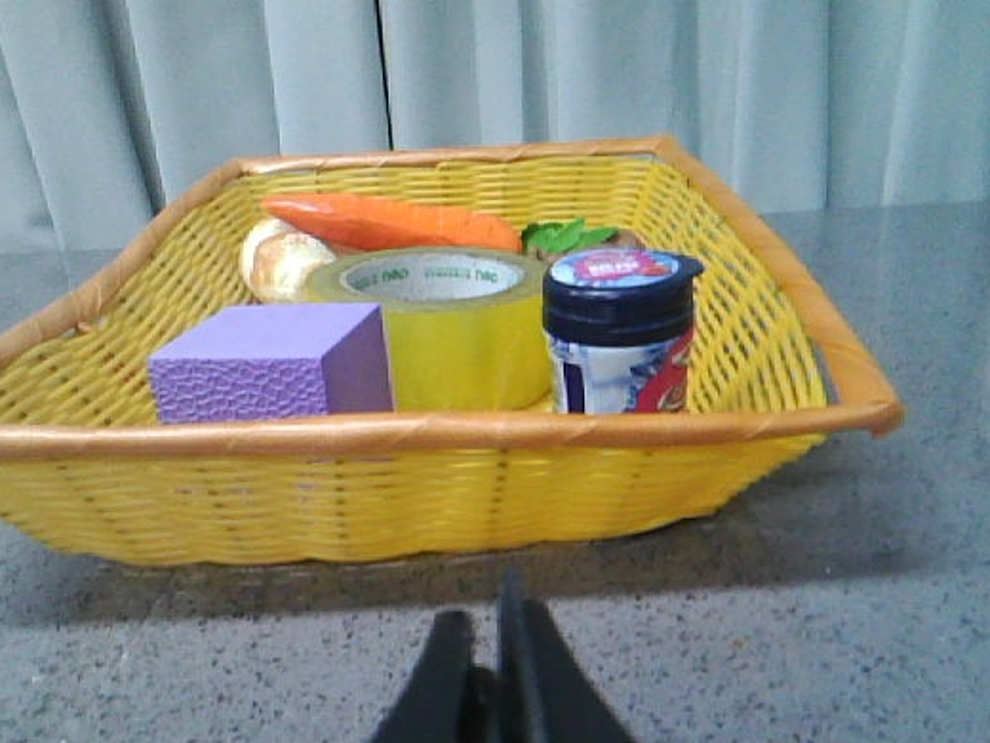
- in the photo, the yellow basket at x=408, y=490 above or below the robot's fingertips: above
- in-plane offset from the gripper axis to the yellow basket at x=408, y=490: left: 23 millimetres / down: 40 millimetres
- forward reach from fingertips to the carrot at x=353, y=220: 408 millimetres
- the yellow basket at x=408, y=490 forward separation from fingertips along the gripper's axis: 143 millimetres
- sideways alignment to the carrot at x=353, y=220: left: 71 millimetres
